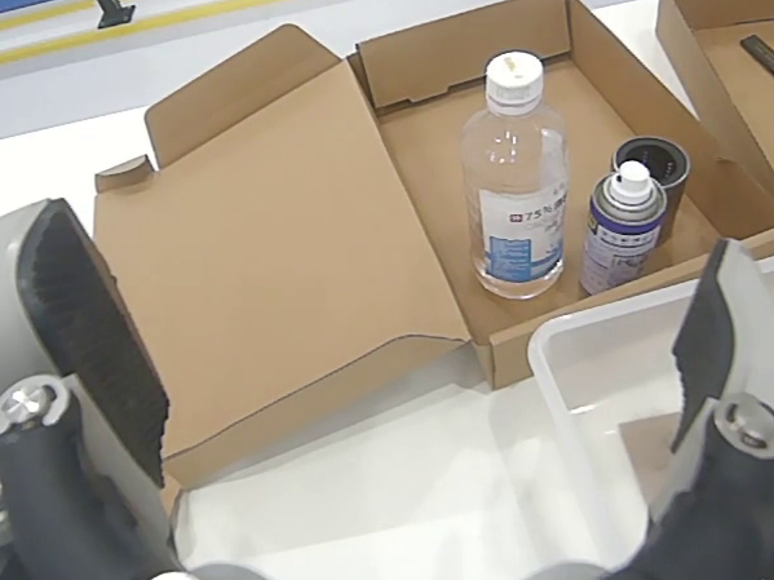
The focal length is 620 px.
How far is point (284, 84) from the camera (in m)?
0.561
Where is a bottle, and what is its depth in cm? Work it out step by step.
Position in the image: (513, 191)
Edges: (465, 180), (569, 170)
Apparent size = sqrt((569 - 465)^2 + (180 - 170)^2) = 104 px
Physical size: about 6.2 cm
Depth = focal length * physical size / apparent size = 620 * 6.2 / 104 = 37.0 cm
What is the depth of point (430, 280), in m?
0.393
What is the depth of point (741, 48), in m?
0.585
